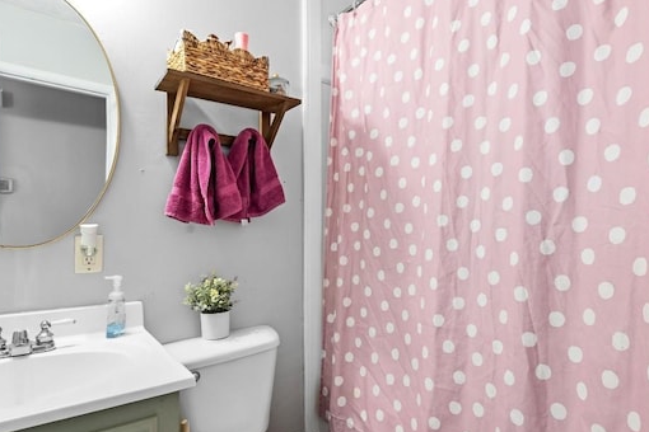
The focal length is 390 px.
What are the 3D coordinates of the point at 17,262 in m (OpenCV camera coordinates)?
(-0.86, 0.13, 1.12)

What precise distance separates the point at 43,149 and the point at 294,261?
907 millimetres

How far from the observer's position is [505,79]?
99cm

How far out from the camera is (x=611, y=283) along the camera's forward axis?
0.78m

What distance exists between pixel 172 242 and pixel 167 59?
1.97 ft

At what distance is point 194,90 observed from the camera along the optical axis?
51.3 inches

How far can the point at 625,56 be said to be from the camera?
0.78 m

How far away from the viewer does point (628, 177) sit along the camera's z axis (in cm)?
76

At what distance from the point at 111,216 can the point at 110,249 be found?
0.34 ft

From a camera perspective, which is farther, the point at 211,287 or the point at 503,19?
the point at 211,287

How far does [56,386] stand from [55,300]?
0.27 metres

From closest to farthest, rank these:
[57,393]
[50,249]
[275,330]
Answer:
[57,393] → [50,249] → [275,330]

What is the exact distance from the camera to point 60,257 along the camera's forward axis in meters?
1.17

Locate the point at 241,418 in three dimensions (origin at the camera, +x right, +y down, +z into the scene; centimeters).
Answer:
(-27, 67, 126)

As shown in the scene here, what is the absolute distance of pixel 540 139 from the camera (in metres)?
0.92

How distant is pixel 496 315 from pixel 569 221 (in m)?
0.30

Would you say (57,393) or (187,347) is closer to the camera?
(57,393)

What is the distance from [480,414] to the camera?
102 centimetres

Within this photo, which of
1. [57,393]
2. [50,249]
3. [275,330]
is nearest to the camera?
[57,393]

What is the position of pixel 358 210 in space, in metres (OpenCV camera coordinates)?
(0.13, -0.02, 1.49)

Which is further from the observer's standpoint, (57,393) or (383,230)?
(383,230)

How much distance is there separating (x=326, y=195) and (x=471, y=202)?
71 cm

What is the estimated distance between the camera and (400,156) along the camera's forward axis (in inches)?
51.9
